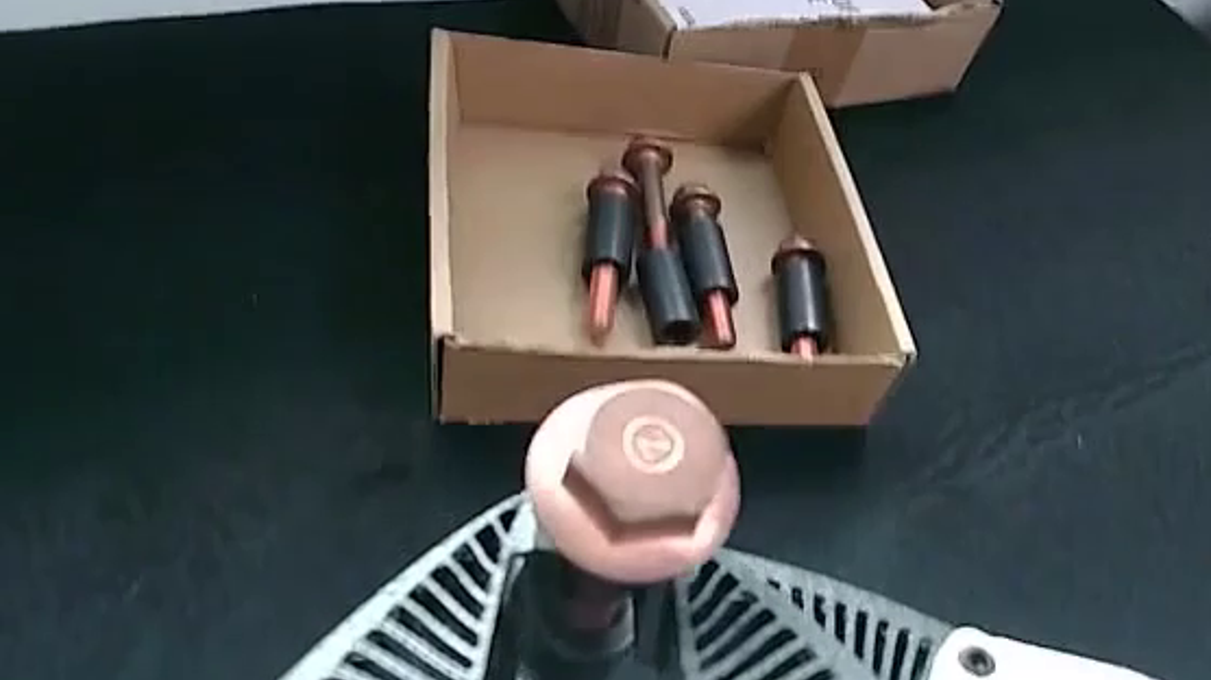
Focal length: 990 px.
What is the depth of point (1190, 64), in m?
0.61
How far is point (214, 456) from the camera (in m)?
0.30
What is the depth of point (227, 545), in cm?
28.3
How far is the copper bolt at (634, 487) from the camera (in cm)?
11.3
